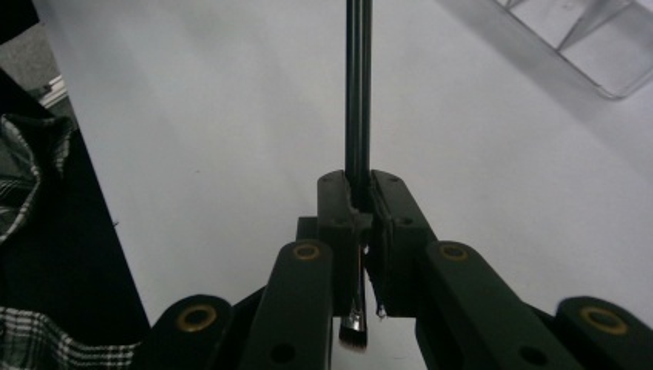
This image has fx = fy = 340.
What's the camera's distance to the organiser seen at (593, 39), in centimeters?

19.2cm

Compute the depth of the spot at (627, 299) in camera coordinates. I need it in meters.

0.155m

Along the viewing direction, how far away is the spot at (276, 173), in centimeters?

20.3cm

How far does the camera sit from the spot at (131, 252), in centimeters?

20.3cm

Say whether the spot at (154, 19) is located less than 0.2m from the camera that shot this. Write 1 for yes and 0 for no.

0

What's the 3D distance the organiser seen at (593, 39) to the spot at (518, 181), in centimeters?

9.8cm

